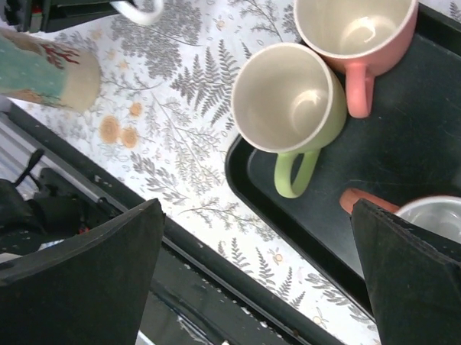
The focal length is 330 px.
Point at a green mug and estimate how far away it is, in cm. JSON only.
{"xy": [290, 104], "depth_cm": 33.6}
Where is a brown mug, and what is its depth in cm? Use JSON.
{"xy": [459, 226], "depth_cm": 26.7}
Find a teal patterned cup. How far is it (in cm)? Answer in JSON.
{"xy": [23, 62], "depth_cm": 38.2}
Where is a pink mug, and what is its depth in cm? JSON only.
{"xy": [355, 17], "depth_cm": 30.7}
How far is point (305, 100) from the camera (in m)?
0.336
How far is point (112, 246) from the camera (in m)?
0.099
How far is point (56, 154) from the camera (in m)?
0.526
